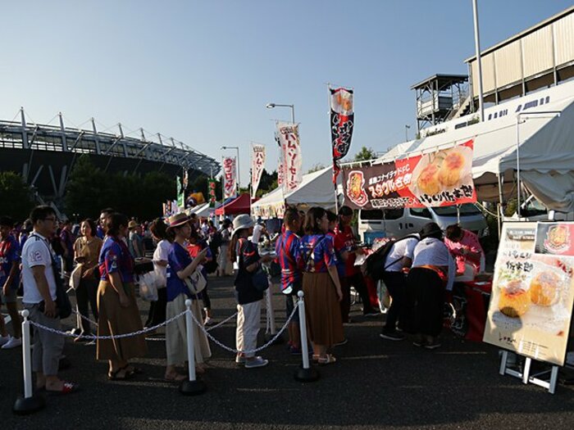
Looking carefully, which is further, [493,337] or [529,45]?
[529,45]

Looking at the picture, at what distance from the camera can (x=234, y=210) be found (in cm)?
1777

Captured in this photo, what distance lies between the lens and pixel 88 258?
5.85 metres

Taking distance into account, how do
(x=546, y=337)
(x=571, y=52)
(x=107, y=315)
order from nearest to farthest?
(x=546, y=337) < (x=107, y=315) < (x=571, y=52)

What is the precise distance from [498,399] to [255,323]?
2425 mm

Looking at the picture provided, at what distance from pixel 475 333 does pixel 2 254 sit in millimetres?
6331

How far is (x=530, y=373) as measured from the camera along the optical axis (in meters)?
4.10

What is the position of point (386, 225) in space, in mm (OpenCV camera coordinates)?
(3238, 346, 13977)

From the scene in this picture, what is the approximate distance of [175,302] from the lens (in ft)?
14.5

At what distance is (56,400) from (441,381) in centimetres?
369

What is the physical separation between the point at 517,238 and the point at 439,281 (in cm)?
112

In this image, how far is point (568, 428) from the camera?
10.3 feet

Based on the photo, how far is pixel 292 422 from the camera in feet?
11.3

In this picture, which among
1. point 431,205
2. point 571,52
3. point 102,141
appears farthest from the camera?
point 102,141

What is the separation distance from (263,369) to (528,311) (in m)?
2.71

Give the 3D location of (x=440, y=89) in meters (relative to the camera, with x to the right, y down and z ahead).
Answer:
(12.75, -10.40, 35.66)

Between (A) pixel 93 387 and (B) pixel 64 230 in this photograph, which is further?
(B) pixel 64 230

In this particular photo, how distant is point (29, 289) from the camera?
405 cm

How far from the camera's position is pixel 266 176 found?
242 feet

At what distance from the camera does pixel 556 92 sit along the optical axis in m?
11.9

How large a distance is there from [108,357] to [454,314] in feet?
13.8

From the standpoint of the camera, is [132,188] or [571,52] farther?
[132,188]

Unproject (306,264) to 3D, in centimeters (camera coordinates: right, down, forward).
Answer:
(21, 54, 471)
